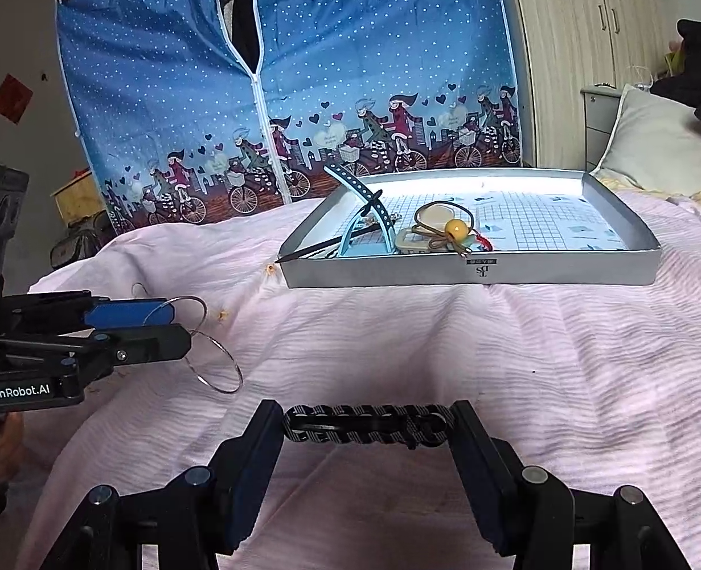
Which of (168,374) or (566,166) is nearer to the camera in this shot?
(168,374)

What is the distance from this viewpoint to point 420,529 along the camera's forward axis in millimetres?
121

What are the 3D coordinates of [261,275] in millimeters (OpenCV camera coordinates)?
(-95, -11, 366)

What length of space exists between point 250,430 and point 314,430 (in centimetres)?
2.3

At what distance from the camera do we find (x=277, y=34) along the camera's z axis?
0.85 metres

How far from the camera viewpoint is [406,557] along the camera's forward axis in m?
0.11

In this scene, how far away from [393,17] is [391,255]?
2.914 ft

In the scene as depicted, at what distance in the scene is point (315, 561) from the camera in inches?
4.32

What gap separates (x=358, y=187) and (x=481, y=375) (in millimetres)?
180

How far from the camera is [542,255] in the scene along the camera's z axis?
0.24 m

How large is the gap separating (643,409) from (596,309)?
97mm

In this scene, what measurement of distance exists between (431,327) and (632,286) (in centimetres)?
18.0

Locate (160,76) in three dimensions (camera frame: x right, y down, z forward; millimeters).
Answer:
(-628, -704, 882)

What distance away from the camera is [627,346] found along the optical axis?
172 mm

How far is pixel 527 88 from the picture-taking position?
0.91 metres

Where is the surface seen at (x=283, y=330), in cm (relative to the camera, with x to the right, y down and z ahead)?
(-5.5, 3.7, 28.2)

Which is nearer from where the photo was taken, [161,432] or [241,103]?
[161,432]

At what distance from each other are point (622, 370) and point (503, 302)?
0.353 ft

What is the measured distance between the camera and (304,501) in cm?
13.3

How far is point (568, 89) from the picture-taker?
87.9cm

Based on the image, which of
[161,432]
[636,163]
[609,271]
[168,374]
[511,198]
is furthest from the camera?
[636,163]

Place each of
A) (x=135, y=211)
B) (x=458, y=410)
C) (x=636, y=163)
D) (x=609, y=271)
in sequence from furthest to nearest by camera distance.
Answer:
(x=135, y=211), (x=636, y=163), (x=609, y=271), (x=458, y=410)
